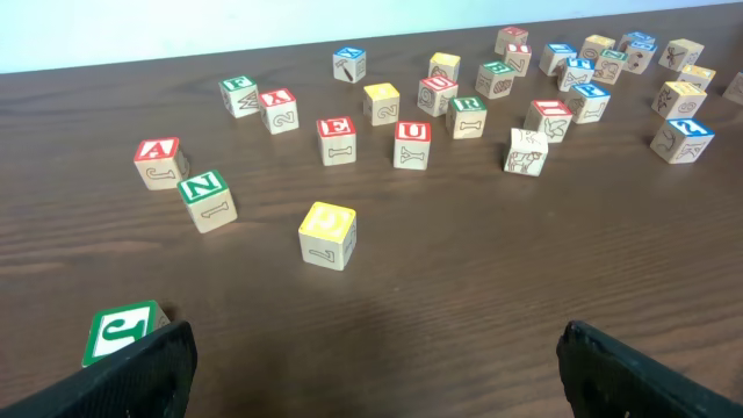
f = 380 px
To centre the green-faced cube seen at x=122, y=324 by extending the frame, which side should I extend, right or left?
left

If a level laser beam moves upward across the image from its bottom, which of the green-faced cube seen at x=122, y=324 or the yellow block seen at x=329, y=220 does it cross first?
the green-faced cube

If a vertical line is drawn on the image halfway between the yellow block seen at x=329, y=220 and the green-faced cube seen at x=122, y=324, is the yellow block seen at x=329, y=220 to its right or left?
right

